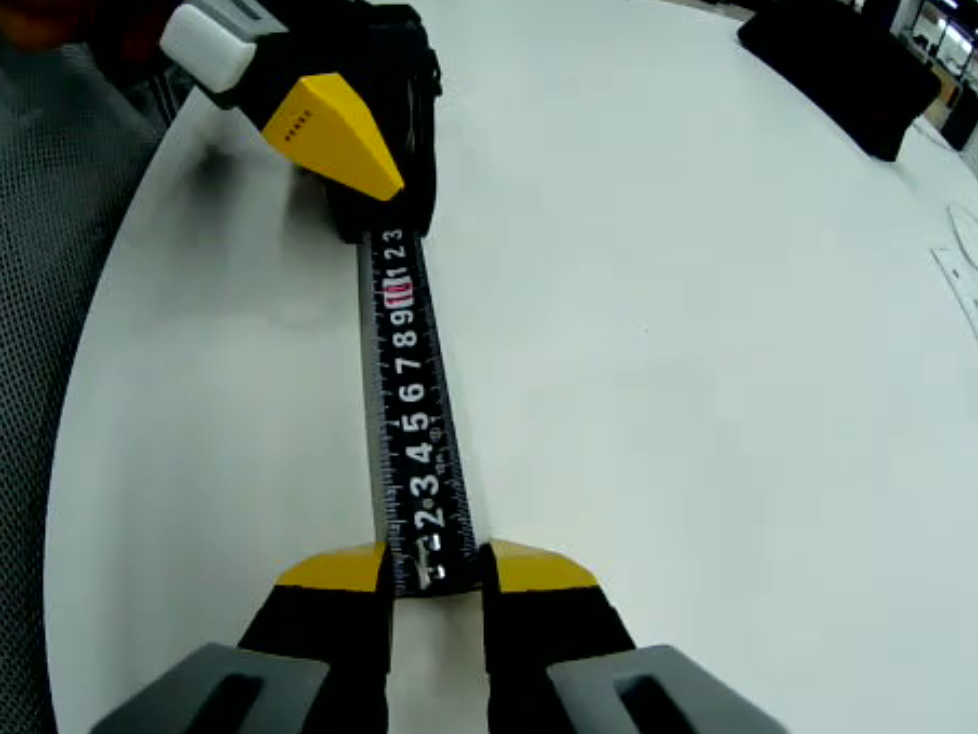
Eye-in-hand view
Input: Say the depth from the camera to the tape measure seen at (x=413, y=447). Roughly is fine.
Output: Approx. 13 centimetres
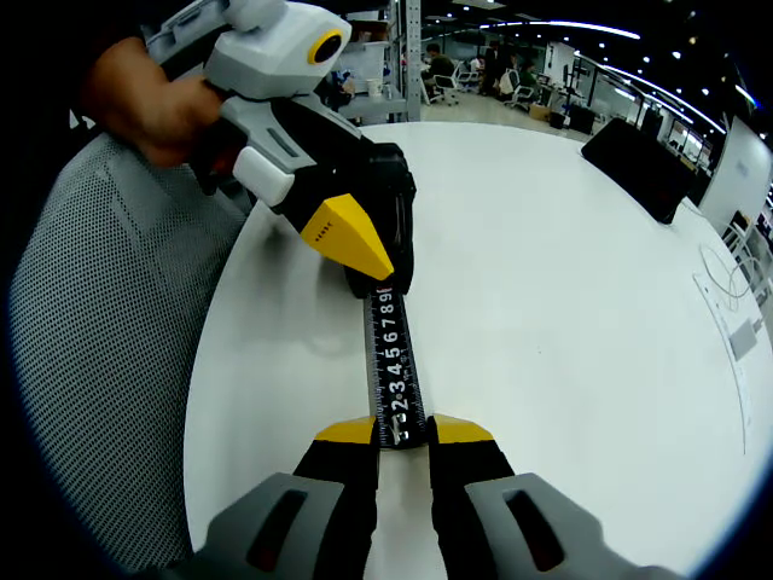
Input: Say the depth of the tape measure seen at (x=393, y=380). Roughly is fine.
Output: Approx. 13 centimetres
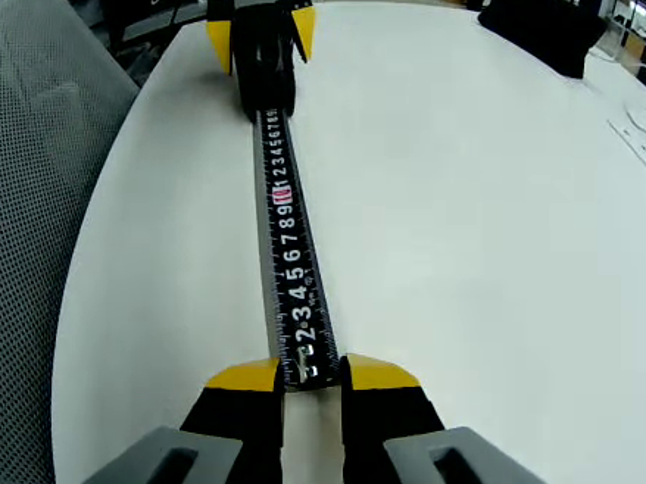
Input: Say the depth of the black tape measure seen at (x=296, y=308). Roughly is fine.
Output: Approx. 13 centimetres
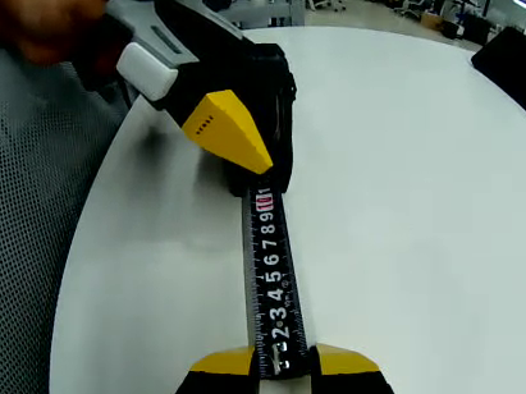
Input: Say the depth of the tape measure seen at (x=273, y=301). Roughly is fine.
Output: Approx. 13 centimetres
